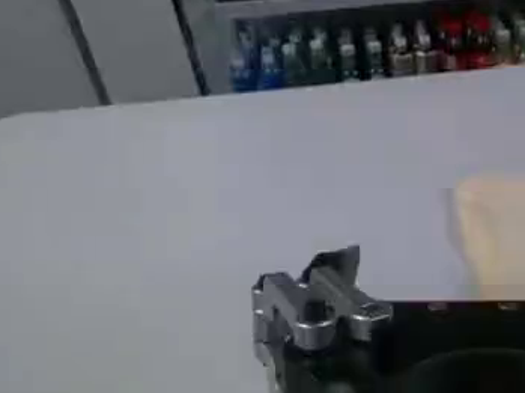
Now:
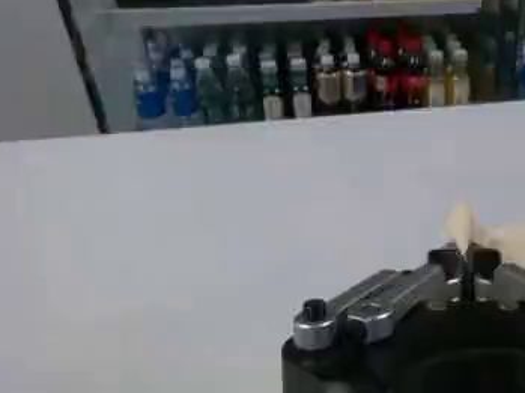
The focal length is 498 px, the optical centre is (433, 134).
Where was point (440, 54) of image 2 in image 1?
[507, 33]
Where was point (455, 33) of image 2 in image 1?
[522, 12]
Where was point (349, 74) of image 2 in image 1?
[421, 55]
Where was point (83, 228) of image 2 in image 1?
[220, 160]
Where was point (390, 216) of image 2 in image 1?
[464, 150]
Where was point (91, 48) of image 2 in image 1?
[197, 38]
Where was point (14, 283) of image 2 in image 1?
[178, 195]
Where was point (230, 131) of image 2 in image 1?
[326, 90]
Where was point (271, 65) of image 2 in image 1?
[349, 48]
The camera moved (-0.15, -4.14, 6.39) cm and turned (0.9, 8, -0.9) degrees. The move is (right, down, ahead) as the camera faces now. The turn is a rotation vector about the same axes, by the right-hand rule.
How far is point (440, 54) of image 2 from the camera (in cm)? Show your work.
In image 1: (507, 33)
Lens distortion: small
With the camera's turn undone = (507, 33) rotated by (-0.9, -8, 0.9) degrees = (438, 43)
Parallax in y = 43 - 54 = -11 px
Pixels from centre = 43 - 134 = -91 px
Depth = (focal length * move down - pixels from centre * move ahead) / parallax = (498 * (-4.14) - (-91) * 6.39) / (-11) = (-2061.72 - (-581.49)) / (-11) = -1480.23 / (-11) = 134.6 cm
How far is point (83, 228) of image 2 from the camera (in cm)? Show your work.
In image 1: (220, 160)
Lens distortion: small
With the camera's turn undone = (220, 160) rotated by (-0.9, -8, 0.9) degrees = (131, 166)
Parallax in y = 166 - 228 = -62 px
Pixels from centre = 166 - 134 = 32 px
Depth = (focal length * move down - pixels from centre * move ahead) / parallax = (498 * (-4.14) - 32 * 6.39) / (-62) = (-2061.72 - 204.48) / (-62) = -2266.2 / (-62) = 36.6 cm
